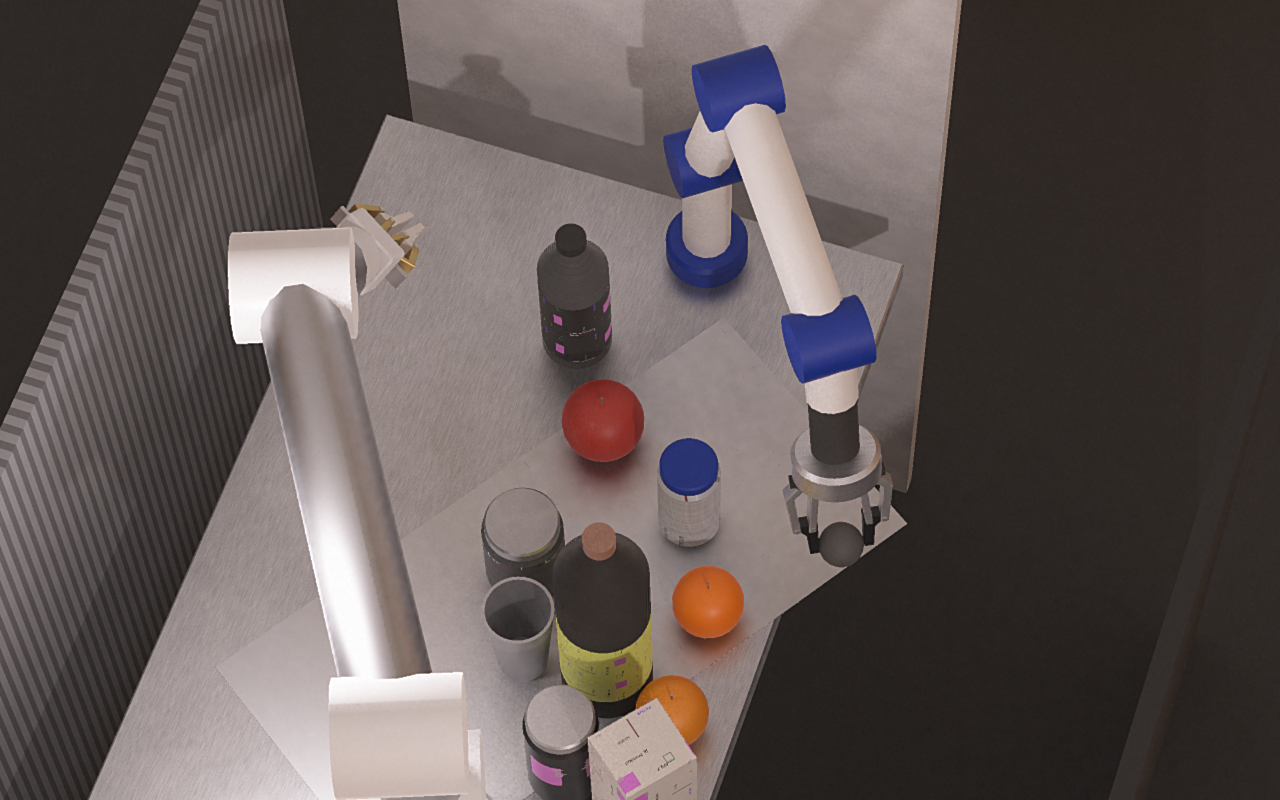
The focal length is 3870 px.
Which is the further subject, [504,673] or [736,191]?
[736,191]

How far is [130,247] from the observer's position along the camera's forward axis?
3.632m

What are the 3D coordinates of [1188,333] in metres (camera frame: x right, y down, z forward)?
(0.656, -0.080, 4.627)

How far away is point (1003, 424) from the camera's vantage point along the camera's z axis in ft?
15.012

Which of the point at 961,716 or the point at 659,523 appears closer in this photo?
the point at 659,523

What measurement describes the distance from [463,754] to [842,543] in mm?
611

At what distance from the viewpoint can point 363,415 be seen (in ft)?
11.003

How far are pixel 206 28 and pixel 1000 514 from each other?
1.285 m

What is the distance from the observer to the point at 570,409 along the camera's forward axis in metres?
3.759

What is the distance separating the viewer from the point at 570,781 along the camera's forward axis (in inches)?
140.97

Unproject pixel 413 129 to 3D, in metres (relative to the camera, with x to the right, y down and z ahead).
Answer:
(-0.233, -0.278, 3.982)

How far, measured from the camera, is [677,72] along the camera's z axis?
3881 mm

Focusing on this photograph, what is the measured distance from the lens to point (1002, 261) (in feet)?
15.342

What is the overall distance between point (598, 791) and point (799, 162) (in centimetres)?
75.7

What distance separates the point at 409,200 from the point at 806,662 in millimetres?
826

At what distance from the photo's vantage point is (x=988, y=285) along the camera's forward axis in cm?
466.2

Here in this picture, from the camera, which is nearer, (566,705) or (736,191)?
(566,705)
